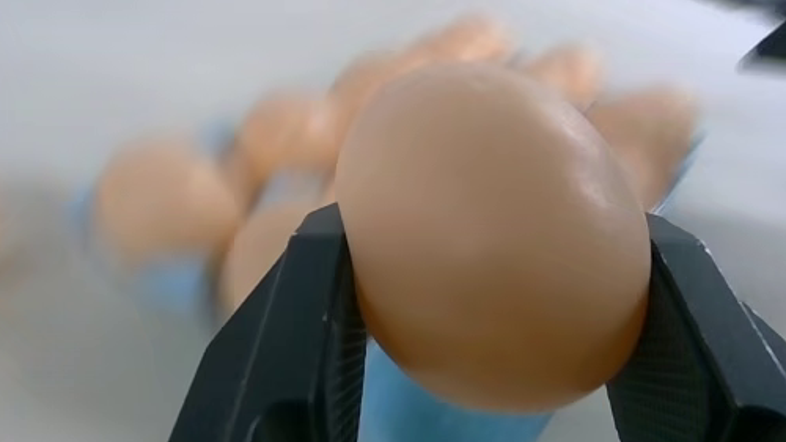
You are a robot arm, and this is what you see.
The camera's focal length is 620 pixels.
To fit around the egg @ 495,227, the fingers should spread 3.7 cm.
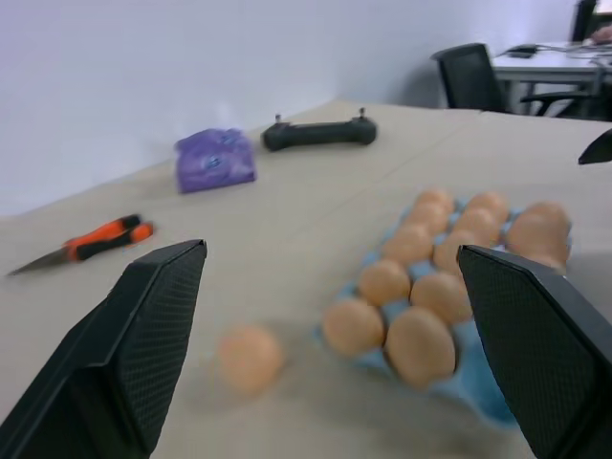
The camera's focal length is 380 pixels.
To fit around the pale orange-tan egg @ 383,282, the fingers should spread 3.6 cm.
